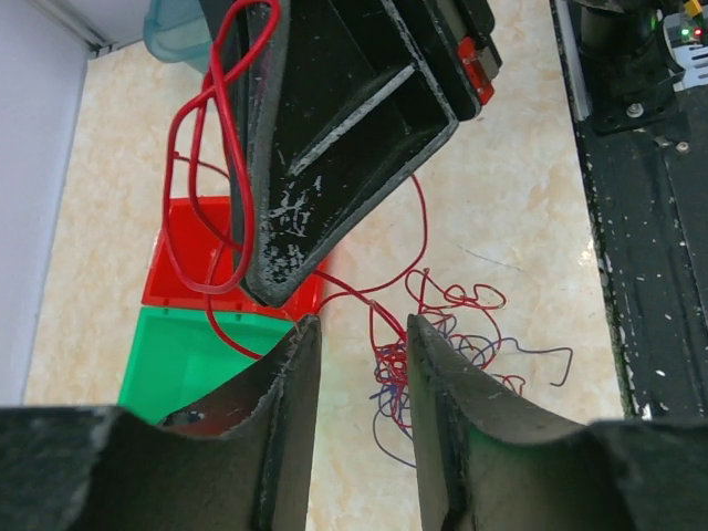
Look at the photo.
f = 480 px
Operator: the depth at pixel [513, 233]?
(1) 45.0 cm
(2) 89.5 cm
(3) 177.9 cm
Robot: 1
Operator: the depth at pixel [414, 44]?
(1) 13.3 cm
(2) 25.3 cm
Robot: 1
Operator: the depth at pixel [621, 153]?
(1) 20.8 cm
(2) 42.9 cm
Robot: 2
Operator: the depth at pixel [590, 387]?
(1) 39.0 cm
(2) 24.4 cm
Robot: 1
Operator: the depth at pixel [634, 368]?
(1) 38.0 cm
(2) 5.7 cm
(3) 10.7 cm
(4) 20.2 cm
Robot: 1
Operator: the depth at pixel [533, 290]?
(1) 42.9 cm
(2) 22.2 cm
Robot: 1
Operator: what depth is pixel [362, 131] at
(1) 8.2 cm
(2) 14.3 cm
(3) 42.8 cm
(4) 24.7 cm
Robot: 2
